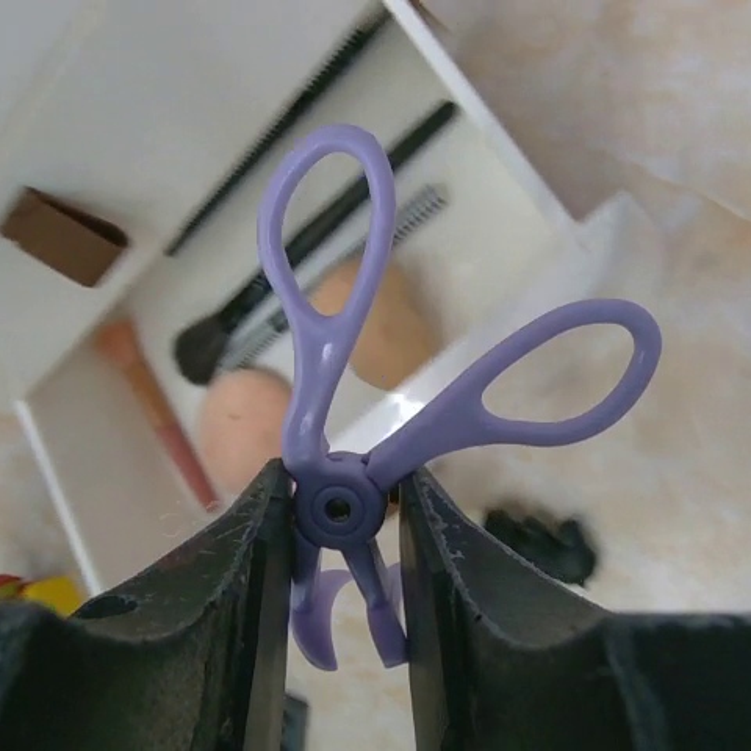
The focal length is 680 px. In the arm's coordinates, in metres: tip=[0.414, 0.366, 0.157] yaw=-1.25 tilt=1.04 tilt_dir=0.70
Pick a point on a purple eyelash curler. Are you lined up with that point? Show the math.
Purple eyelash curler: pixel (343, 481)
Spot straight below the gripper: (542, 451)
Gap right in the image ≈ 0.007 m (measured parallel to the ground, though from here the point appears left of the landing spot)
Gap up in the image ≈ 0.000 m
Image right, in the arm's axes = (cos(yaw), sin(yaw)) = (cos(-1.25), sin(-1.25)) = (0.315, -0.949)
Image up, in the arm's axes = (-sin(yaw), cos(yaw)) = (0.949, 0.315)
Move = gap right · image right + gap up · image up = 0.007 · (0.315, -0.949) + 0.000 · (0.949, 0.315) = (0.002, -0.007) m
Goal = tip + move = (0.414, 0.366) + (0.002, -0.007) = (0.416, 0.359) m
Length of the move = √(0.002² + (-0.007)²) = 0.007 m
Lined up (within 0.02 m)? 0.007 < 0.02, so yes
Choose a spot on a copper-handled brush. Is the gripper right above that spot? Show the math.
Copper-handled brush: pixel (118, 340)
Spot straight below the gripper: (542, 451)
Gap right in the image ≈ -0.221 m
Gap up in the image ≈ 0.054 m
Image right, in the arm's axes = (cos(yaw), sin(yaw)) = (cos(-1.25), sin(-1.25)) = (0.315, -0.949)
Image up, in the arm's axes = (-sin(yaw), cos(yaw)) = (0.949, 0.315)
Move = gap right · image right + gap up · image up = -0.221 · (0.315, -0.949) + 0.054 · (0.949, 0.315) = (-0.018, 0.227) m
Goal = tip + move = (0.414, 0.366) + (-0.018, 0.227) = (0.396, 0.593) m
Length of the move = √((-0.018)² + 0.227²) = 0.228 m
Lined up (within 0.02 m)? 0.228 ≥ 0.02, so no
